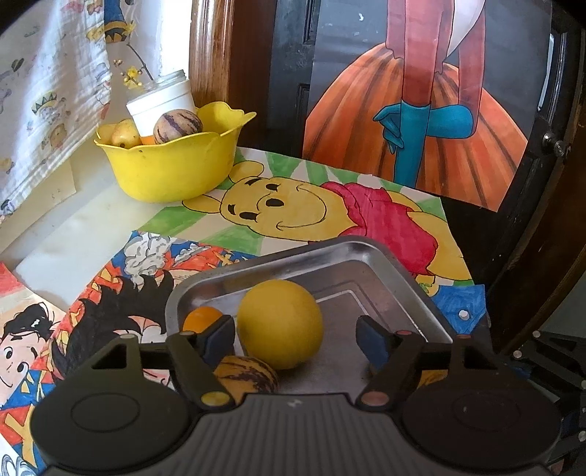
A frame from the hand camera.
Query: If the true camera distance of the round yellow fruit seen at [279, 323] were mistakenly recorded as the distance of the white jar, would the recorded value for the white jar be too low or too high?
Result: too low
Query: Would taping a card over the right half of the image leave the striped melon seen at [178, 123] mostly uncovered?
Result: yes
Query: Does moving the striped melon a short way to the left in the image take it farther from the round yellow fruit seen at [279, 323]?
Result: yes
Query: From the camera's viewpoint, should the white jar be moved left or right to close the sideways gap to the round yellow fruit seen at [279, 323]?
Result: right
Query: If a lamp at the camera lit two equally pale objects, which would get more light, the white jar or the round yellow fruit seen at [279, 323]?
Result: the round yellow fruit
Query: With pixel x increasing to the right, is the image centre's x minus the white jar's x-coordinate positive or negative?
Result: positive
